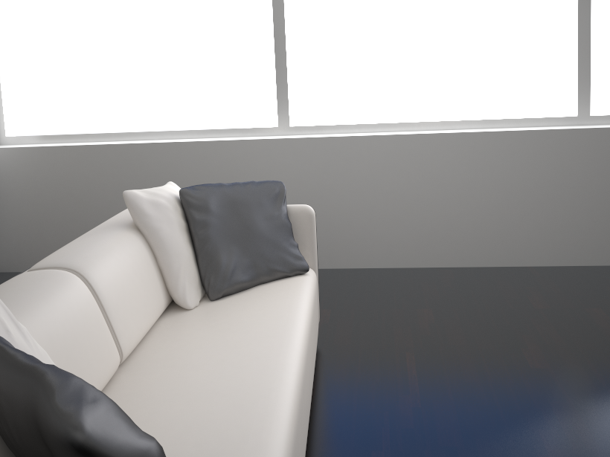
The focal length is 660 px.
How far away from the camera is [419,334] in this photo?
3.23 m

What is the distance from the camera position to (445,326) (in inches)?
130

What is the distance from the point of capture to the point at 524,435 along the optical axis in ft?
7.67

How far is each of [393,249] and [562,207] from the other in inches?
42.6

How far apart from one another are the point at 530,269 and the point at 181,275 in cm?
244

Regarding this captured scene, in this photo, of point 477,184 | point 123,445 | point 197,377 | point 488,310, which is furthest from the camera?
point 477,184

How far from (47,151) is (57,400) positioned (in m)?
3.78

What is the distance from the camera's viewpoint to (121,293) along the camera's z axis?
2.22 metres

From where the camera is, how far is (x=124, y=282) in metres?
2.27

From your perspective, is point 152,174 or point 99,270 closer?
point 99,270

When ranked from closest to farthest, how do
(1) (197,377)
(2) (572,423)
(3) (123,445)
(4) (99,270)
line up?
(3) (123,445), (1) (197,377), (4) (99,270), (2) (572,423)

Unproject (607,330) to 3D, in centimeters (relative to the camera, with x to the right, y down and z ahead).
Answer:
(143, 48, 318)

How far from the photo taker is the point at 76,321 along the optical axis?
189 cm

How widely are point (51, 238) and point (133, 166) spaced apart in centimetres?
78

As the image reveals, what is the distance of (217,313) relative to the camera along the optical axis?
99.7 inches

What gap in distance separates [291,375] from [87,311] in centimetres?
63

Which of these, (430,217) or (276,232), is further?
(430,217)

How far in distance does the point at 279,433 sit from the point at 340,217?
2.66 metres

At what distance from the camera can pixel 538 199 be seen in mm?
4111

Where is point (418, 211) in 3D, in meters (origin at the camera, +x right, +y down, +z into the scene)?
(0.73, -0.11, 4.21)

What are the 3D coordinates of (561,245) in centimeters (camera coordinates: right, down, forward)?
(161, 10, 416)

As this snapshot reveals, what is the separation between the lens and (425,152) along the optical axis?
412cm

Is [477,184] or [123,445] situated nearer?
[123,445]
